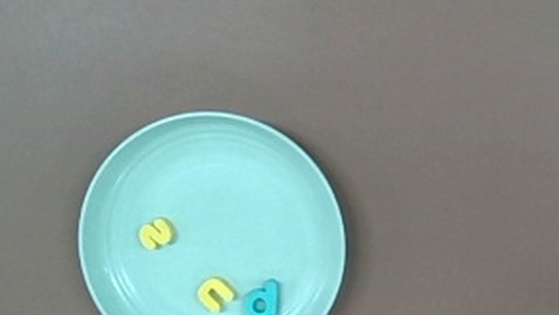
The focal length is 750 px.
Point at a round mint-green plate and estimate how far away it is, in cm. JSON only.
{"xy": [250, 204], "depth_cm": 56.7}
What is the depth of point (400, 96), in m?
0.559
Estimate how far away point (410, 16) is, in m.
0.550
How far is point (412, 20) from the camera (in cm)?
55.1
